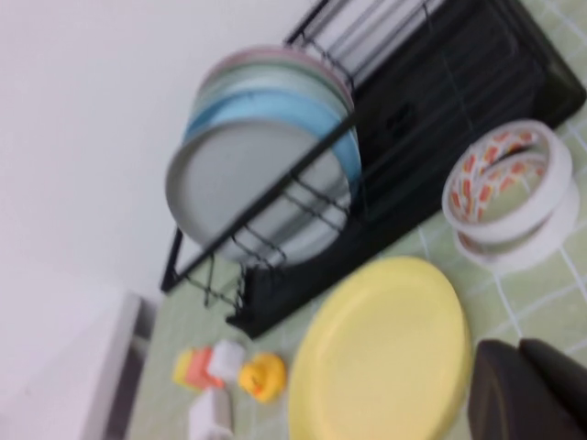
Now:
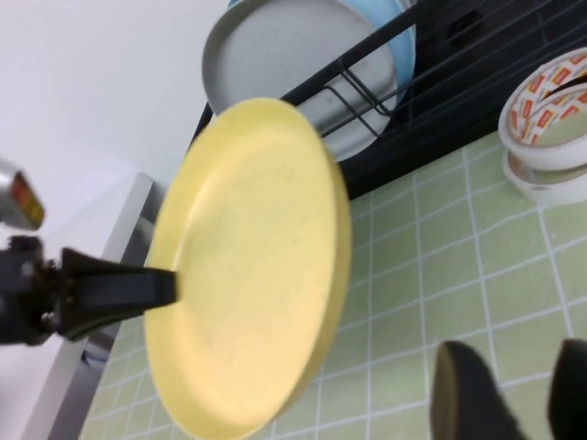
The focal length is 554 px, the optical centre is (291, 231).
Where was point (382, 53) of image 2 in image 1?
[327, 156]
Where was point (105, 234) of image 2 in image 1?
[99, 361]
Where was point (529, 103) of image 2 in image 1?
[467, 182]
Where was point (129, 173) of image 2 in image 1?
[116, 296]
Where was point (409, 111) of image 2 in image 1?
[363, 203]
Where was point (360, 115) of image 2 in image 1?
[319, 213]
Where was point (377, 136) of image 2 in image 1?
[337, 230]
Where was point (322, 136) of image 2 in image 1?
[285, 238]
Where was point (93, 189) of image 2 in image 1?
[82, 318]
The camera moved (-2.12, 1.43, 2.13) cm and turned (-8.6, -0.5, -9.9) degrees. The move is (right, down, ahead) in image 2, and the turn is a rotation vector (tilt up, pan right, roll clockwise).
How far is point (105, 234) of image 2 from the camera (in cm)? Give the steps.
In image 1: (99, 361)
Lens distortion: small
With the camera's turn undone = (99, 361) rotated by (8.6, 0.5, 9.9) degrees = (96, 242)
Disparity in x = 96 - 105 = -9 px, too small to triangulate
Estimated depth ≈ 94.5 cm
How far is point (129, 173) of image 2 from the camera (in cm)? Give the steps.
In image 1: (116, 296)
Lens distortion: small
With the camera's turn undone = (116, 296) rotated by (8.6, 0.5, 9.9) degrees = (120, 182)
Disparity in x = 120 - 129 = -9 px, too small to triangulate
Estimated depth ≈ 98.3 cm
